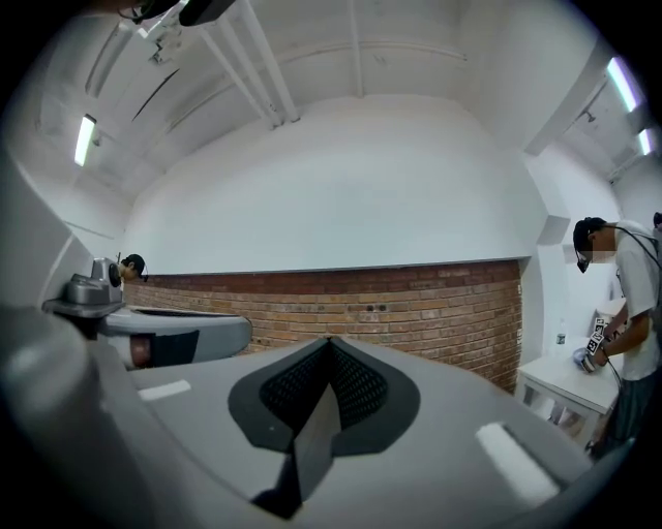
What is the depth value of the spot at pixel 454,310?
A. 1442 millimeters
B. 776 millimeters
B
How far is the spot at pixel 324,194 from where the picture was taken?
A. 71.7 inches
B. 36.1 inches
B
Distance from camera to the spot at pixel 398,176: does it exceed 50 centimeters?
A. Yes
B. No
A
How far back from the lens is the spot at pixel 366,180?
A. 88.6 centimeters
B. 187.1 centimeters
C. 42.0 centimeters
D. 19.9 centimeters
A
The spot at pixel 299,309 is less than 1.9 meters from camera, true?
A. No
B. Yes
B
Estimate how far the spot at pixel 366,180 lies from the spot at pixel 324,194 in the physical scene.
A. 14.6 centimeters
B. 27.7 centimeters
B
